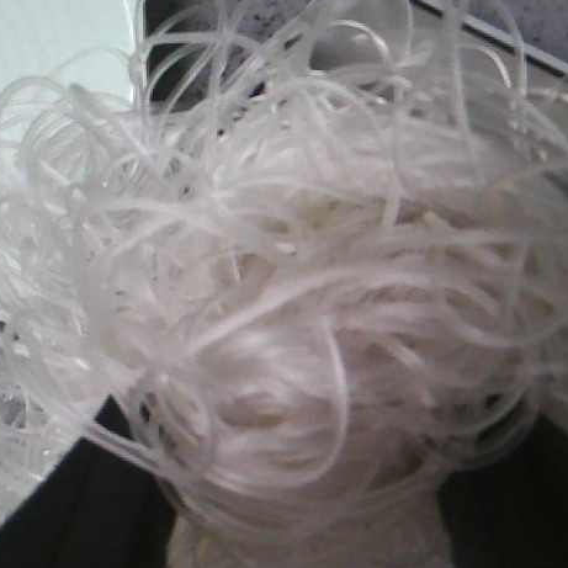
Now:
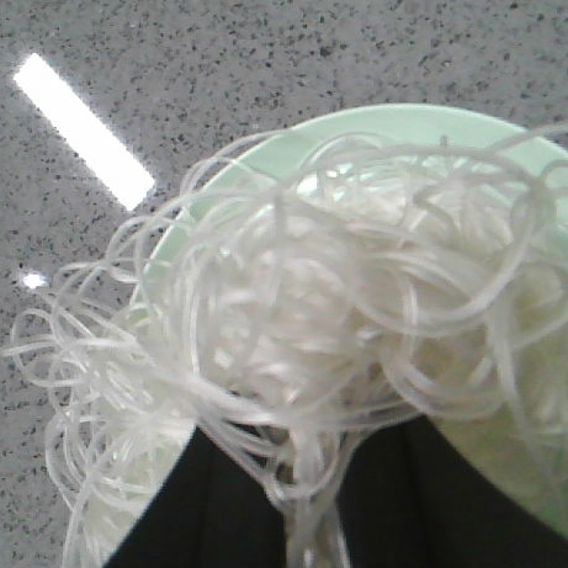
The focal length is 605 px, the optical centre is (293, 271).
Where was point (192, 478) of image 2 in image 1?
on the gripper
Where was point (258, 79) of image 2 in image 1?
out of view
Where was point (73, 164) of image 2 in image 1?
out of view
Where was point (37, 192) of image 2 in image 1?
out of view
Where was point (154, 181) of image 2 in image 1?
out of view
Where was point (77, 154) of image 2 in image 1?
out of view
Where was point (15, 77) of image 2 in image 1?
out of view
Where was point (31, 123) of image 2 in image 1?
out of view
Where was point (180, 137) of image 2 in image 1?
out of view
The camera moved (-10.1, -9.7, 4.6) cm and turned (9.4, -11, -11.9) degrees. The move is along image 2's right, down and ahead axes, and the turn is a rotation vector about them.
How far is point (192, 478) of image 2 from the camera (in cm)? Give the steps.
Same point in image 1: it moves with the camera, so can't triangulate
Estimated depth ≈ 8.4 cm
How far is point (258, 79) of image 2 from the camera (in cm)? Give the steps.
Same point in image 1: out of view, so can't triangulate
Estimated depth ≈ 23.8 cm
